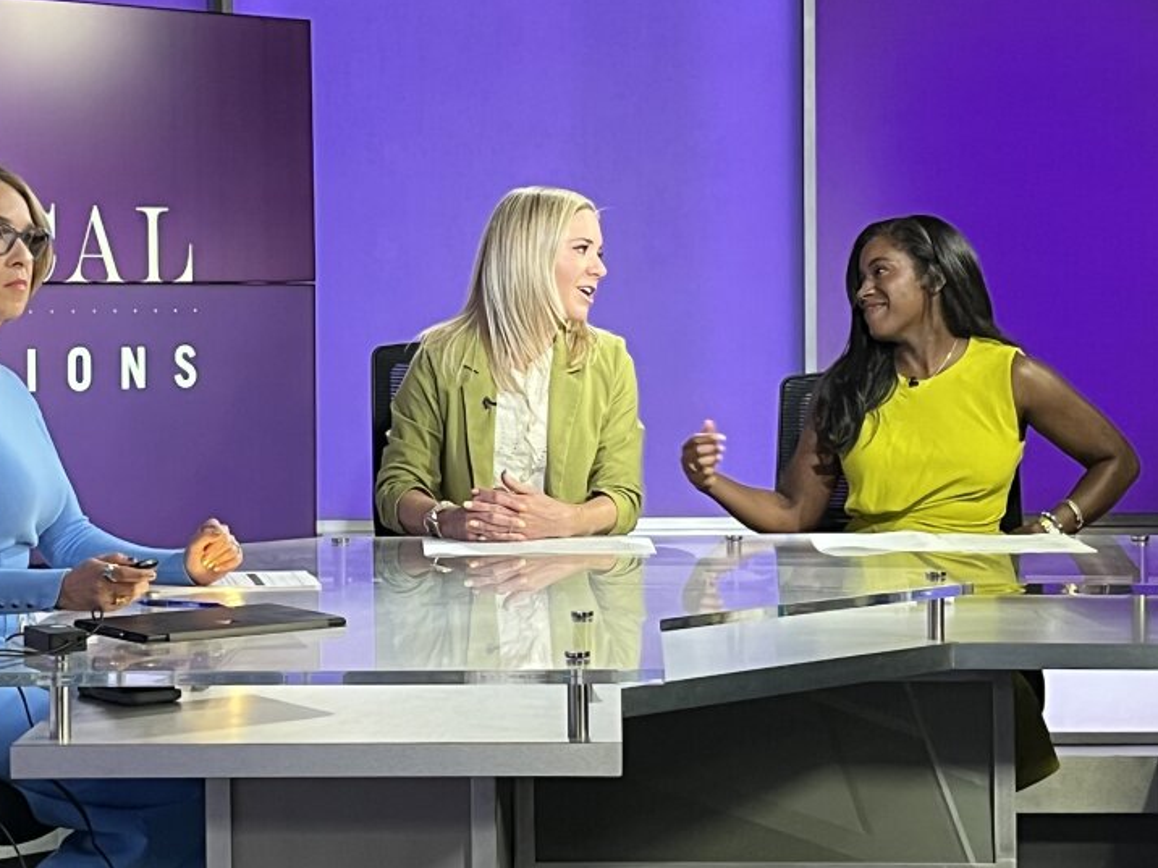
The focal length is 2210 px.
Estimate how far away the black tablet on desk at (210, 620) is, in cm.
266.8
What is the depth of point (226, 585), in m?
3.11
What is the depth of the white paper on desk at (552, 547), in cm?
351.8
